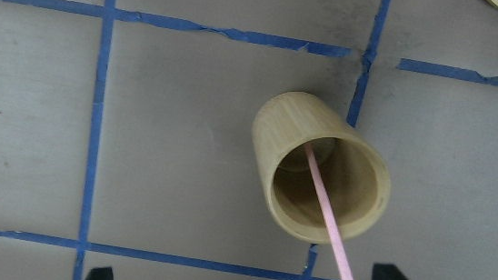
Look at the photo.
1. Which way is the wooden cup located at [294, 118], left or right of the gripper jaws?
Right
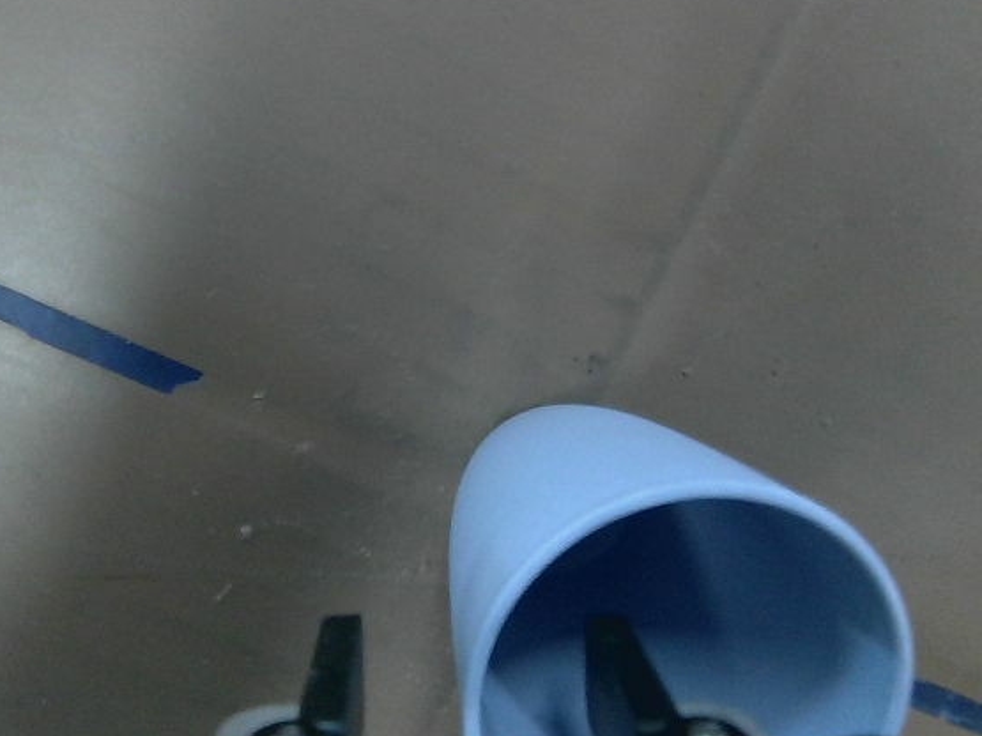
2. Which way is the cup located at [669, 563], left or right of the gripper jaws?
Right
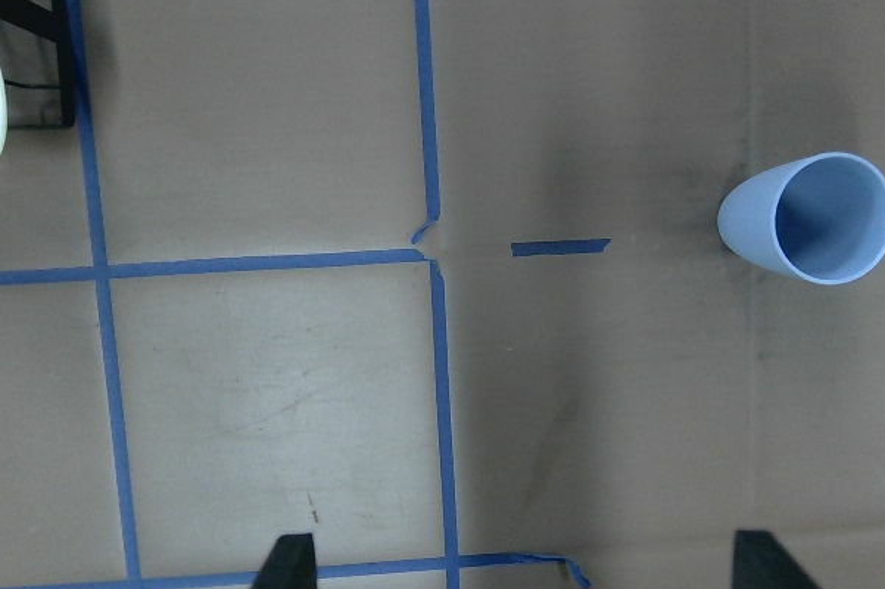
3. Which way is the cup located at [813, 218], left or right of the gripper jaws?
Right
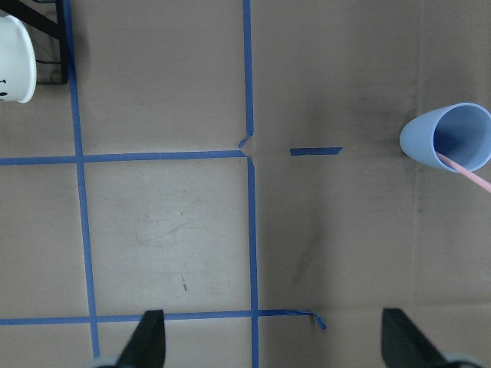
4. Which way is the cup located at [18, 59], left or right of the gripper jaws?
Left
